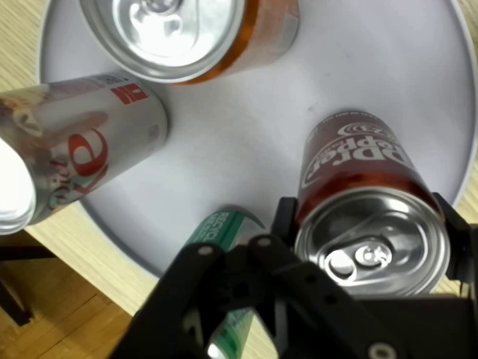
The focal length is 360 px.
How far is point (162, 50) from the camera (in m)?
0.115
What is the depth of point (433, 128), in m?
0.207
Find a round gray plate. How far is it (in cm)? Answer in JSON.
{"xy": [380, 59], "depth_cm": 20.0}
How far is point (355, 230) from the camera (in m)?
0.135
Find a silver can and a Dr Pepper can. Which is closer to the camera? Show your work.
Silver can: at (61, 133), depth ~ 15.4 cm
Dr Pepper can: at (373, 237), depth ~ 13.4 cm
Depths: 13.4 < 15.4
Closer: Dr Pepper can
